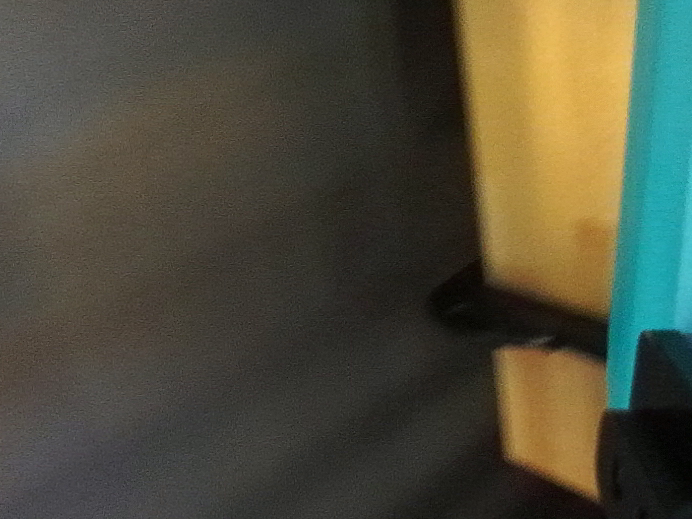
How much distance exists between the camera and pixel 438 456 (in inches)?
43.42

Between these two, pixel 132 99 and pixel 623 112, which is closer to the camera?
pixel 623 112

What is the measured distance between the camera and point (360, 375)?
1.003 m

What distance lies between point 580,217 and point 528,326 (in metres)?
0.096

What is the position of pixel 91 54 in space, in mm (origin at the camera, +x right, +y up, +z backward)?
(-184, 148, -760)

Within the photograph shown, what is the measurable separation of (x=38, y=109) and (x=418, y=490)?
1.881ft

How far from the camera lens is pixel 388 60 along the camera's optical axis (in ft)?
3.129

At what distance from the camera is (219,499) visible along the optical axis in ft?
2.991

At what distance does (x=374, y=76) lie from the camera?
946 mm

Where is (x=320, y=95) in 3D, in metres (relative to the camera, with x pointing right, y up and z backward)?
(-0.023, 0.141, -0.909)

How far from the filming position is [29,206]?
74.8 cm

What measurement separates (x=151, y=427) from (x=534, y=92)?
421 mm

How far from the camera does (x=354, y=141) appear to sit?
3.099ft

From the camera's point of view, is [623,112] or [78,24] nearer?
[623,112]

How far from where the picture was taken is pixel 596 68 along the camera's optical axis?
59.4 cm

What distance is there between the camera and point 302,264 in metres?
0.930

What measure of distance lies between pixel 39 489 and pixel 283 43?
40.8 centimetres

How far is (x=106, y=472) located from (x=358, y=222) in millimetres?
318

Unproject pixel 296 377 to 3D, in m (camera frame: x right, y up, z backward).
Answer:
(-0.045, -0.107, -0.947)

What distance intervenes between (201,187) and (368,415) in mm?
305
